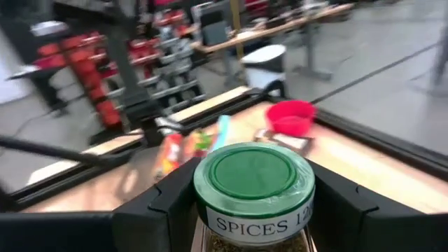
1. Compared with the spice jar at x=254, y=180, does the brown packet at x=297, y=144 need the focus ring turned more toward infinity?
yes
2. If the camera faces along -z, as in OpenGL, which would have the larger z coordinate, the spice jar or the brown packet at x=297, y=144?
the spice jar
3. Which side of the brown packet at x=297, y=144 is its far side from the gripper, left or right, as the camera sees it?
right
